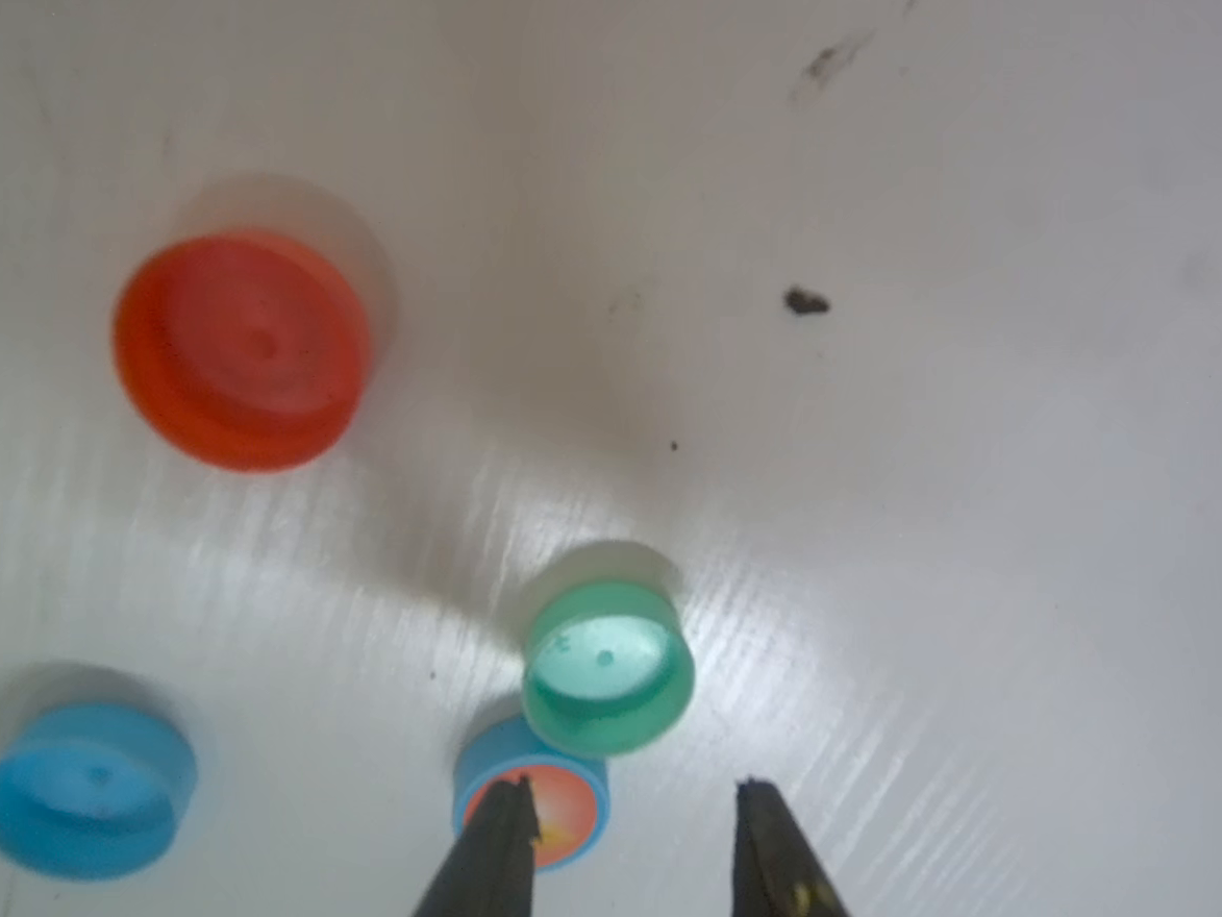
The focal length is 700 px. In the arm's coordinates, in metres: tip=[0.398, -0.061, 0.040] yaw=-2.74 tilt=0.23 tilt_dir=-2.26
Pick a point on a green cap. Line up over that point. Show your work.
Green cap: pixel (605, 648)
Where the gripper would land: (614, 728)
Offset right in the image ≈ -0.001 m
Offset up in the image ≈ 0.011 m
Image right, in the arm's axes = (cos(yaw), sin(yaw)) = (cos(-2.74), sin(-2.74)) = (-0.920, -0.391)
Image up, in the arm's axes = (-sin(yaw), cos(yaw)) = (0.391, -0.920)
Move = offset right × image right + offset up × image up = -0.001 × (-0.920, -0.391) + 0.011 × (0.391, -0.920) = (0.005, -0.010) m
New position = tip + move = (0.398, -0.061) + (0.005, -0.010) = (0.403, -0.071) m
Distance to move = √(0.005² + (-0.010)²) = 0.011 m
Lined up before the move (within 0.02 m)? 0.011 < 0.02, so yes
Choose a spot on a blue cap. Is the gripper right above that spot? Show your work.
Blue cap: pixel (84, 796)
Where the gripper would land: (614, 728)
Offset right in the image ≈ -0.080 m
Offset up in the image ≈ -0.006 m
Image right, in the arm's axes = (cos(yaw), sin(yaw)) = (cos(-2.74), sin(-2.74)) = (-0.920, -0.391)
Image up, in the arm's axes = (-sin(yaw), cos(yaw)) = (0.391, -0.920)
Move = offset right × image right + offset up × image up = -0.080 × (-0.920, -0.391) + (-0.006) × (0.391, -0.920) = (0.071, 0.037) m
New position = tip + move = (0.398, -0.061) + (0.071, 0.037) = (0.469, -0.024) m
Distance to move = √(0.071² + 0.037²) = 0.080 m
Lined up (within 0.02 m)? 0.080 ≥ 0.02, so no
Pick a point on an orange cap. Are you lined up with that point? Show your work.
Orange cap: pixel (244, 344)
Where the gripper would land: (614, 728)
Offset right in the image ≈ -0.044 m
Offset up in the image ≈ 0.059 m
Image right, in the arm's axes = (cos(yaw), sin(yaw)) = (cos(-2.74), sin(-2.74)) = (-0.920, -0.391)
Image up, in the arm's axes = (-sin(yaw), cos(yaw)) = (0.391, -0.920)
Move = offset right × image right + offset up × image up = -0.044 × (-0.920, -0.391) + 0.059 × (0.391, -0.920) = (0.064, -0.037) m
New position = tip + move = (0.398, -0.061) + (0.064, -0.037) = (0.462, -0.098) m
Distance to move = √(0.064² + (-0.037)²) = 0.074 m
Lined up (within 0.02 m)? 0.074 ≥ 0.02, so no
